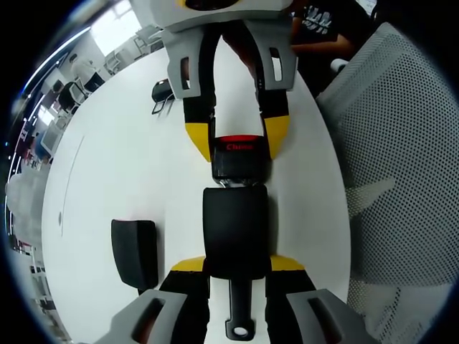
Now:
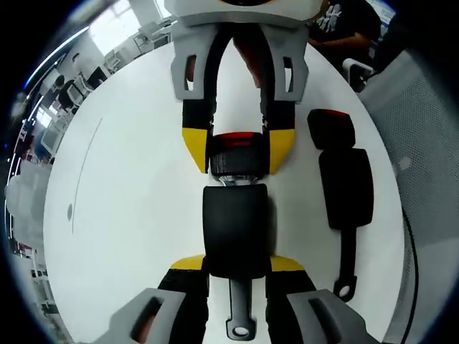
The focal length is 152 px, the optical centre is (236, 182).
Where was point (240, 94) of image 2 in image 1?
[168, 117]
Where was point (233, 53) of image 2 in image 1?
hidden
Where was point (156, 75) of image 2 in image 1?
[121, 93]
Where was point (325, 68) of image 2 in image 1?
hidden
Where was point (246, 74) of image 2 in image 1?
hidden
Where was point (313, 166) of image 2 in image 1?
hidden
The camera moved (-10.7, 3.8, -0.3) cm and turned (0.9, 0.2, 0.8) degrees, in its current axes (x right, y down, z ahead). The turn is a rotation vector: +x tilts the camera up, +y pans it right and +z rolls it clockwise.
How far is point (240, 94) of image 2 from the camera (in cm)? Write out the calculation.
Match in image 1: (168, 117)
Lens distortion: too large to triangulate
Depth: about 19.5 cm
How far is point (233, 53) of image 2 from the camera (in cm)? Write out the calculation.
Match in image 1: hidden, so can't triangulate
Depth: about 25.1 cm
